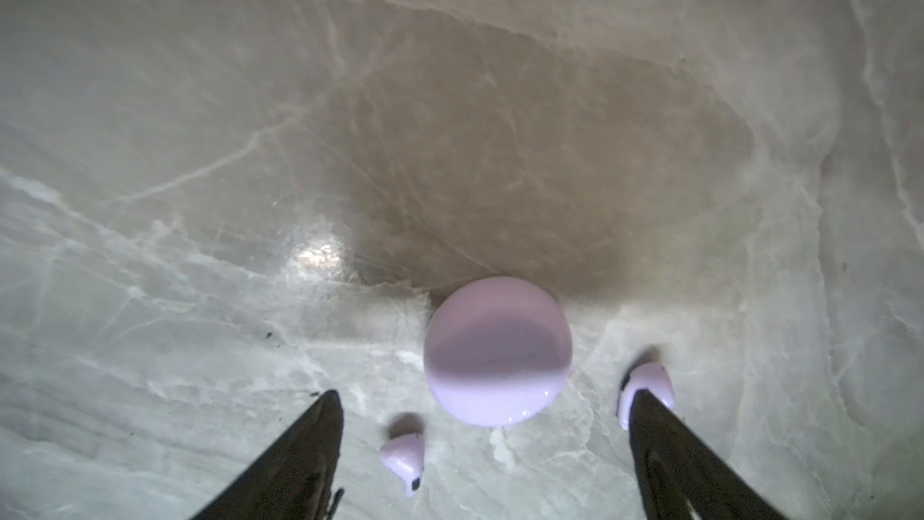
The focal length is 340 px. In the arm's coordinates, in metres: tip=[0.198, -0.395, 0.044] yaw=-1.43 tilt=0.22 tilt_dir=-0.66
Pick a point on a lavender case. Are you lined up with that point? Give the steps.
Lavender case: at (497, 349)
Going straight down, the gripper lands at: (479, 381)
Error right in the image ≈ 0.006 m
Error up in the image ≈ 0.009 m
Image right, in the arm's axes = (cos(yaw), sin(yaw)) = (cos(-1.43), sin(-1.43)) = (0.140, -0.990)
Image up, in the arm's axes = (-sin(yaw), cos(yaw)) = (0.990, 0.140)
Move = error right × image right + error up × image up = 0.006 × (0.140, -0.990) + 0.009 × (0.990, 0.140) = (0.010, -0.005) m
New position = tip + move = (0.198, -0.395) + (0.010, -0.005) = (0.208, -0.400) m
Distance to move = √(0.010² + (-0.005)²) = 0.011 m
Lined up (within 0.02 m)? 0.011 < 0.02, so yes
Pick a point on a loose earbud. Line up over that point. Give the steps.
Loose earbud: at (403, 461)
Going straight down, the gripper lands at: (479, 381)
Error right in the image ≈ -0.026 m
Error up in the image ≈ -0.040 m
Image right, in the arm's axes = (cos(yaw), sin(yaw)) = (cos(-1.43), sin(-1.43)) = (0.140, -0.990)
Image up, in the arm's axes = (-sin(yaw), cos(yaw)) = (0.990, 0.140)
Move = error right × image right + error up × image up = -0.026 × (0.140, -0.990) + (-0.040) × (0.990, 0.140) = (-0.043, 0.020) m
New position = tip + move = (0.198, -0.395) + (-0.043, 0.020) = (0.155, -0.375) m
Distance to move = √((-0.043)² + 0.020²) = 0.047 m
Lined up before the move (within 0.02 m)? 0.047 ≥ 0.02, so no
